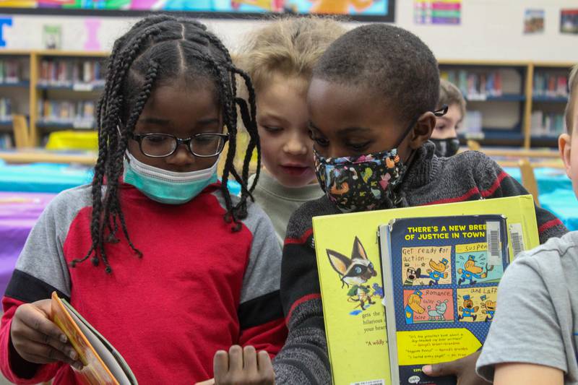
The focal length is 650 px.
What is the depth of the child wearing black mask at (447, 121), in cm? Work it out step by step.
Edges: (454, 84), (443, 157)
True size ≈ 29.6 cm
Size in the image = √((454 - 443)² + (157 - 84)²) = 74 px
Depth = focal length · true size / size in the image = 650 · 29.6 / 74 = 260.0 cm
